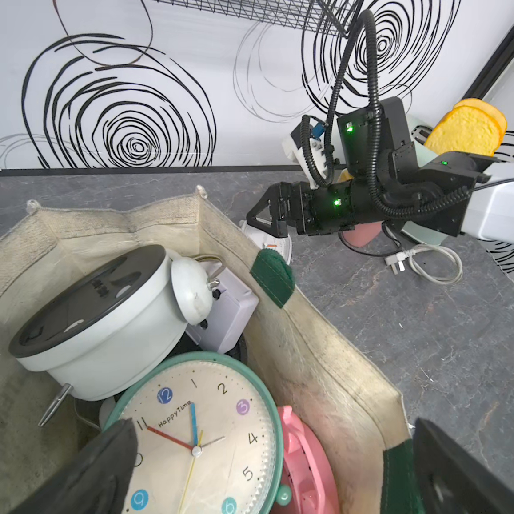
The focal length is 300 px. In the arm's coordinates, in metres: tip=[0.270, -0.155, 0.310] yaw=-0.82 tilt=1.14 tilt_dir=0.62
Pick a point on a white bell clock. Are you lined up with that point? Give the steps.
White bell clock: at (190, 286)
Where the gripper would land if lowered straight down: (221, 470)
Error right in the image ~ -0.039 m
Error up in the image ~ 0.098 m
Image right, in the arm's axes = (cos(yaw), sin(yaw)) = (cos(-0.82), sin(-0.82)) = (0.682, -0.731)
Image up, in the arm's axes = (-sin(yaw), cos(yaw)) = (0.731, 0.682)
Move = error right * image right + error up * image up = -0.039 * (0.682, -0.731) + 0.098 * (0.731, 0.682) = (0.045, 0.095) m
Goal = tip + move = (0.270, -0.155) + (0.045, 0.095) = (0.315, -0.060) m
Distance to move = sqrt(0.045**2 + 0.095**2) = 0.105 m
Lined up (within 0.02 m)? 0.105 >= 0.02, so no
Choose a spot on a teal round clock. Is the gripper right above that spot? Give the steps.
Teal round clock: at (201, 443)
Where the gripper would land if lowered straight down: (221, 470)
Error right in the image ~ -0.016 m
Error up in the image ~ 0.015 m
Image right, in the arm's axes = (cos(yaw), sin(yaw)) = (cos(-0.82), sin(-0.82)) = (0.682, -0.731)
Image up, in the arm's axes = (-sin(yaw), cos(yaw)) = (0.731, 0.682)
Move = error right * image right + error up * image up = -0.016 * (0.682, -0.731) + 0.015 * (0.731, 0.682) = (0.000, 0.022) m
Goal = tip + move = (0.270, -0.155) + (0.000, 0.022) = (0.270, -0.133) m
Distance to move = sqrt(0.000**2 + 0.022**2) = 0.022 m
Lined up (within 0.02 m)? 0.022 >= 0.02, so no
